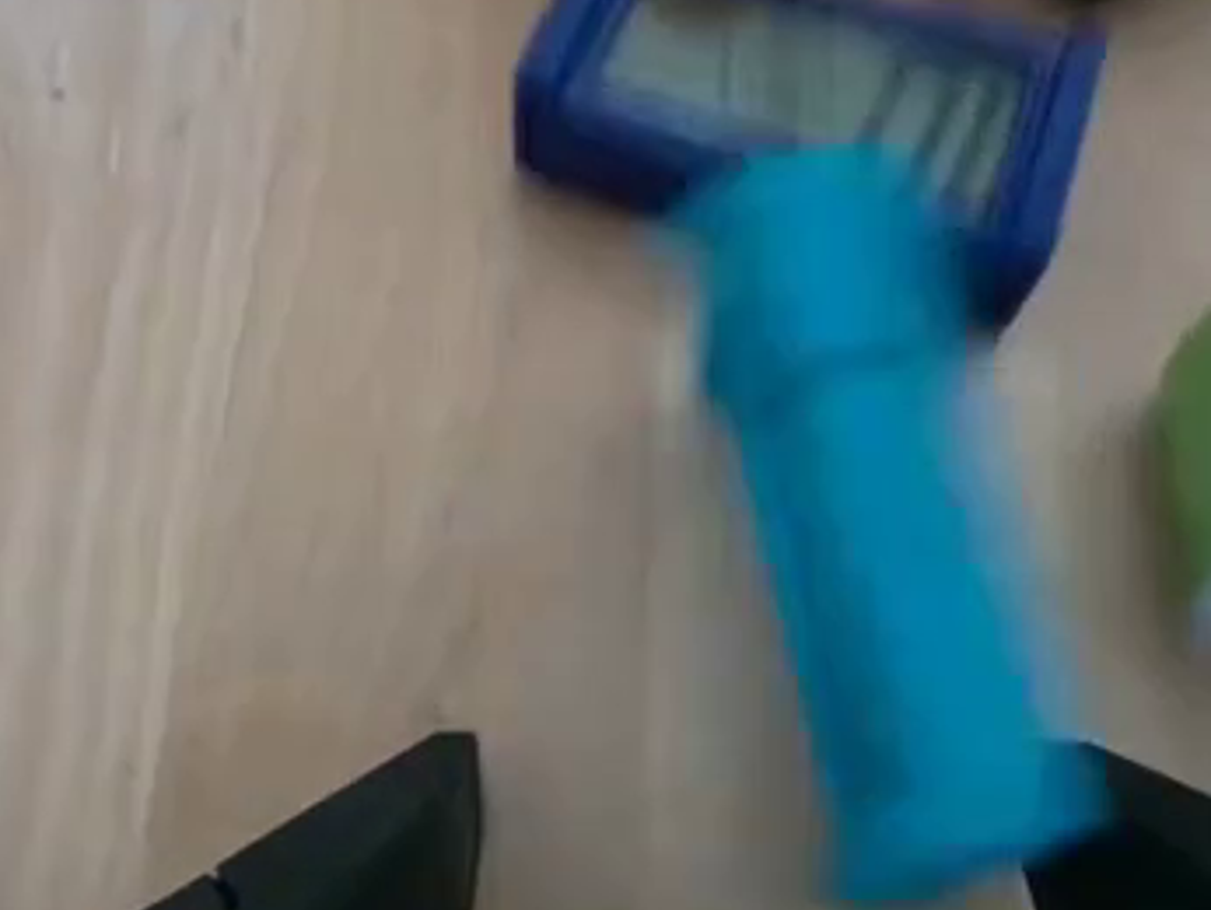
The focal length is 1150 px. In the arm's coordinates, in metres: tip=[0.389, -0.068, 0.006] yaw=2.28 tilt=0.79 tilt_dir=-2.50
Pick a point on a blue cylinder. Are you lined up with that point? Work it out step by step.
Blue cylinder: at (869, 523)
Going straight down, the gripper lands at: (742, 792)
Error right in the picture ≈ 0.007 m
Error up in the picture ≈ 0.016 m
Picture right, in the arm's axes = (cos(yaw), sin(yaw)) = (cos(2.28), sin(2.28)) = (-0.651, 0.759)
Picture up, in the arm's axes = (-sin(yaw), cos(yaw)) = (-0.759, -0.651)
Move = error right × picture right + error up × picture up = 0.007 × (-0.651, 0.759) + 0.016 × (-0.759, -0.651) = (-0.017, -0.005) m
Goal = tip + move = (0.389, -0.068) + (-0.017, -0.005) = (0.372, -0.073) m
Length of the move = √((-0.017)² + (-0.005)²) = 0.018 m
Lined up (within 0.02 m)? 0.018 < 0.02, so yes
